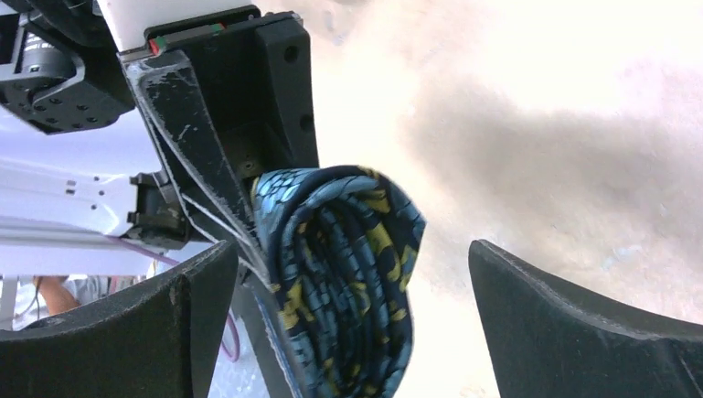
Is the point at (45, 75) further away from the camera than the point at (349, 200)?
Yes.
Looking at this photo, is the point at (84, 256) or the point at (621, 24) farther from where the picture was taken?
The point at (84, 256).
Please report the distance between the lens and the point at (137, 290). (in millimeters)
Approx. 95 mm.
